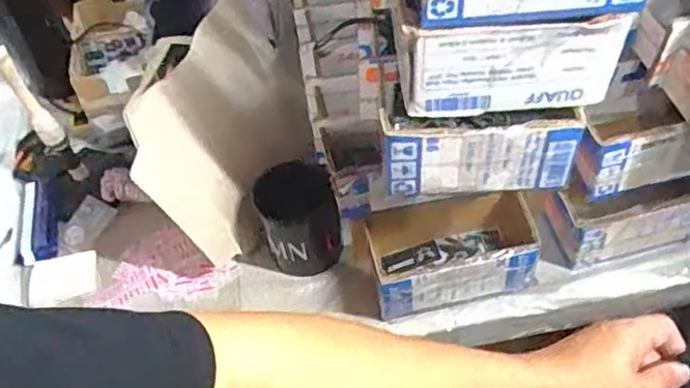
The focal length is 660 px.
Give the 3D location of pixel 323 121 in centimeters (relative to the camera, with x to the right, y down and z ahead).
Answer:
(-2.0, -6.7, 61.6)

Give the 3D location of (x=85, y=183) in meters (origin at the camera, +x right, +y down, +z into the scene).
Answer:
(-0.307, -0.012, 0.794)

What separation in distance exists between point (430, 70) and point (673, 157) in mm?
284

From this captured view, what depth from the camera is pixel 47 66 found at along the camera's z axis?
0.926 m

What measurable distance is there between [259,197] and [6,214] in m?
0.362

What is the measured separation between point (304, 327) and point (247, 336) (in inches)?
1.48

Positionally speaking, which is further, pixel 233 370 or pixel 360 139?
pixel 360 139

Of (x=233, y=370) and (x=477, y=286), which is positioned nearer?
(x=233, y=370)

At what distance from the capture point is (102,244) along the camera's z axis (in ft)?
2.575

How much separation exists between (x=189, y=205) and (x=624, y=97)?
0.451 meters

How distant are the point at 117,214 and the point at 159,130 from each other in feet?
0.686

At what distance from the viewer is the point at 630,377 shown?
44.2 centimetres

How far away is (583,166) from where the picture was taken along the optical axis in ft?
1.963

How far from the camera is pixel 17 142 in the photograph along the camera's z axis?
2.911ft

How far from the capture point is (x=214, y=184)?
2.181 feet

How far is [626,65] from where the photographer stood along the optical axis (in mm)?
633

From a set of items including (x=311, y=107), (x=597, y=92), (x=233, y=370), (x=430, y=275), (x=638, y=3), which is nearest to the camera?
(x=233, y=370)

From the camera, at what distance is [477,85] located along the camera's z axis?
478mm

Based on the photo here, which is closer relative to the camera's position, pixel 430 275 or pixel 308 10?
pixel 430 275

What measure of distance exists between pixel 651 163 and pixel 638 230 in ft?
0.253

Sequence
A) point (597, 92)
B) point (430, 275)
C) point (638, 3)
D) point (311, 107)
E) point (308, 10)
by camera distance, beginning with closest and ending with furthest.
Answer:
1. point (638, 3)
2. point (597, 92)
3. point (430, 275)
4. point (311, 107)
5. point (308, 10)

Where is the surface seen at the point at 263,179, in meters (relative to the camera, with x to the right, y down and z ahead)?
(-0.084, -0.015, 0.686)

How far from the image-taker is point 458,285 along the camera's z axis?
24.65 inches
